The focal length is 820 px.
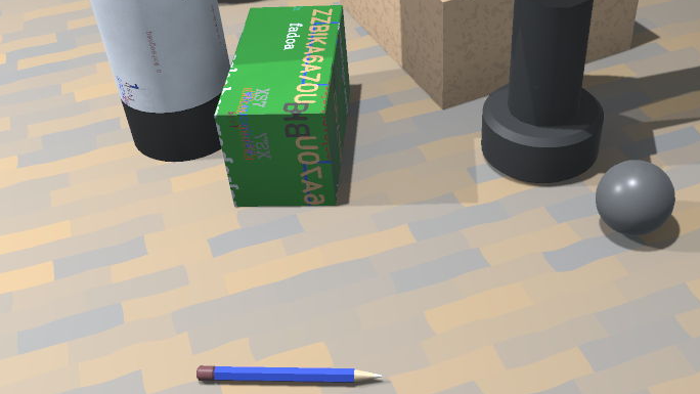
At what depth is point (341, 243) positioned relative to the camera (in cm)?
48.1

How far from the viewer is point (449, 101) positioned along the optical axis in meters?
0.574

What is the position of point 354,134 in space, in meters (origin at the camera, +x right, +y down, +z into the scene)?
(0.003, -0.043, 0.562)

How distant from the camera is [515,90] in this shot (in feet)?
1.617

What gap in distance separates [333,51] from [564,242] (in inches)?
7.16

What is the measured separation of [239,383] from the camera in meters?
0.409

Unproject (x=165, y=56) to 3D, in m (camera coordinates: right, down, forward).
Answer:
(-0.112, -0.085, 0.501)

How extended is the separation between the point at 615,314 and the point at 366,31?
33.7 centimetres

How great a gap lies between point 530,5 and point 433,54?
0.119m

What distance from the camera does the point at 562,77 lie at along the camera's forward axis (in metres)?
0.472

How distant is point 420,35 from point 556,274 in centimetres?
20.8

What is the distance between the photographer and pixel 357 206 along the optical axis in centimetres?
50.5

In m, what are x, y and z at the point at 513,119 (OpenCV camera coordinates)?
(0.100, -0.048, 0.503)

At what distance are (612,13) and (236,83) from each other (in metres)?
0.282

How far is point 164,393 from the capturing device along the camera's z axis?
0.408 meters

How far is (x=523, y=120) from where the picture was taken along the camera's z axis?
1.635 ft

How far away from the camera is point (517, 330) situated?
42.2 centimetres
